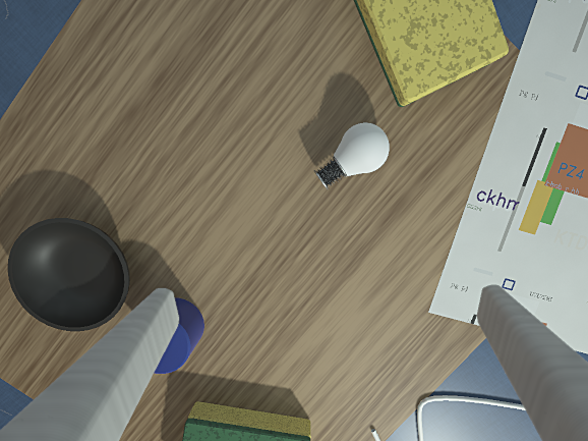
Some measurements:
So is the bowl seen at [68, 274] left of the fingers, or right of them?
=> Left
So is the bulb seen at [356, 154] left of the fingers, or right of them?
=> Right
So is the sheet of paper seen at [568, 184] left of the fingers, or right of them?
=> Right
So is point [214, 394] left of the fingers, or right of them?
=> Left
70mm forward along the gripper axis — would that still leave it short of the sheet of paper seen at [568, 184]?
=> Yep
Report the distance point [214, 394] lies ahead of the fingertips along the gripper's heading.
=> About 0.116m
